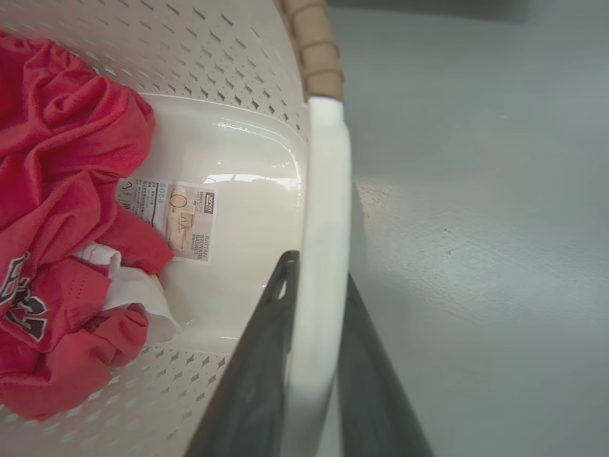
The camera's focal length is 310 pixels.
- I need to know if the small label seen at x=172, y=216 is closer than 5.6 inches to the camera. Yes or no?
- No.
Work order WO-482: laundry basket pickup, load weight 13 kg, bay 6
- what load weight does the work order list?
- The work order lists a load weight of 13 kg.
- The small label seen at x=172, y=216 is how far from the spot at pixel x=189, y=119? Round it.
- 3 inches.
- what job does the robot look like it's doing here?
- It looks like it's gripping or moving a laundry basket by its rim.
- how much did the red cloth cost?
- can't tell from the photo
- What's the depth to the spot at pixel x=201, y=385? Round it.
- 8 inches.
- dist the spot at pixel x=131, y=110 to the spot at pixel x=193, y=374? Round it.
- 7 inches.
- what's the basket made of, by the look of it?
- It looks like white molded plastic.
